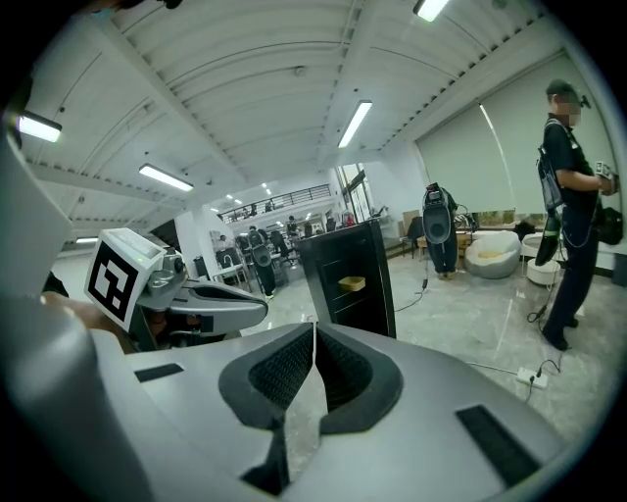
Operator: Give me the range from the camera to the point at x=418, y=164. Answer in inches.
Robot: 106.4 in
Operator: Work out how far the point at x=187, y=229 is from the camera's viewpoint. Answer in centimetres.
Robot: 340.2 cm
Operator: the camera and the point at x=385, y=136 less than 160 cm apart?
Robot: no
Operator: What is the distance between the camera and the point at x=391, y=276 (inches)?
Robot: 95.3 in
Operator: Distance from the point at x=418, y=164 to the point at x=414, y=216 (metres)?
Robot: 1.272 m
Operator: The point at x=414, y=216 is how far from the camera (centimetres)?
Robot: 331.3 cm
